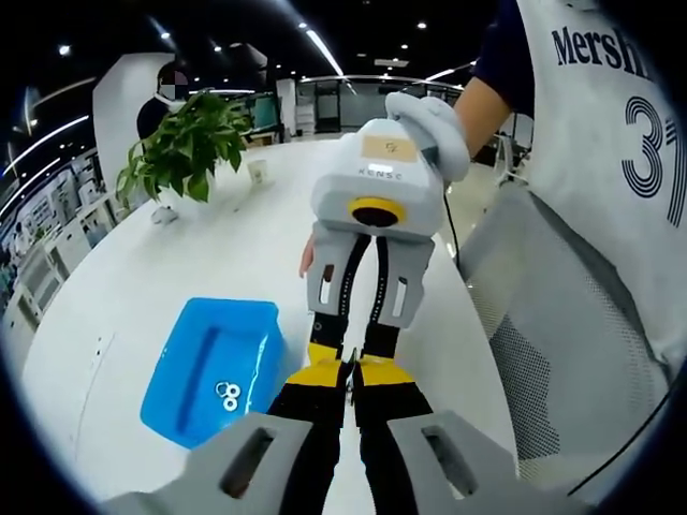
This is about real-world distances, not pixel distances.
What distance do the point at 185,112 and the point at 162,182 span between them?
8.11 inches

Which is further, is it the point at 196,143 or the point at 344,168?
the point at 196,143

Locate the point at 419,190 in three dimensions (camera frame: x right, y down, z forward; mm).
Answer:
(31, -30, 92)

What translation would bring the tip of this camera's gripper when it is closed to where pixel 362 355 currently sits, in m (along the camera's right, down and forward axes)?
(0.007, 0.006, 0.025)

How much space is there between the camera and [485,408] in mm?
160

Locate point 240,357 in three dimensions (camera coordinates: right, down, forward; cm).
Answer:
(-12.1, 11.4, 22.0)

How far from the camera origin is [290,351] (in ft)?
0.767

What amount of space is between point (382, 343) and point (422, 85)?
6536 mm

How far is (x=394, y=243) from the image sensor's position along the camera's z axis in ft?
0.488

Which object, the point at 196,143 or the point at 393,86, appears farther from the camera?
the point at 393,86

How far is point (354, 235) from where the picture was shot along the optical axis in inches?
6.05

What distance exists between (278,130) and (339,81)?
190.22 inches

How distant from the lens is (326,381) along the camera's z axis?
8.7 centimetres

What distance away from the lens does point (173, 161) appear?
14.24 inches

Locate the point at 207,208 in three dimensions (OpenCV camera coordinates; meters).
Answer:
(-0.416, -0.148, 0.572)

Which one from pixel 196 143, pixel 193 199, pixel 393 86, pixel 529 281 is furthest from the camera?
pixel 393 86

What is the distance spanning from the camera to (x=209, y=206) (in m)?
0.587

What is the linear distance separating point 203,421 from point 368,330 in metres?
0.202

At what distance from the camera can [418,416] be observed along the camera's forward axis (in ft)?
0.183

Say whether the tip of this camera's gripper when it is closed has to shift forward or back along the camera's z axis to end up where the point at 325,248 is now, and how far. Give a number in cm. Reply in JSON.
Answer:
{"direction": "forward", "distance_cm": 4.0}

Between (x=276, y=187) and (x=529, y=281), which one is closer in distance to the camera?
(x=529, y=281)

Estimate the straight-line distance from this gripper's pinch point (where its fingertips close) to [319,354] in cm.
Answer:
3.6

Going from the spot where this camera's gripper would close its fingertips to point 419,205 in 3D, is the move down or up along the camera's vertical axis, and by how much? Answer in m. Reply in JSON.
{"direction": "up", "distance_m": 0.083}

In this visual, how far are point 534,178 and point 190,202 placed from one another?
766 millimetres

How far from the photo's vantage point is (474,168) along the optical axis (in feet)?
12.412

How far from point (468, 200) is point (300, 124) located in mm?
5059

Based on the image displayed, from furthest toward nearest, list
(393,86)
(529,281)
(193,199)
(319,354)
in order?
(393,86)
(193,199)
(529,281)
(319,354)
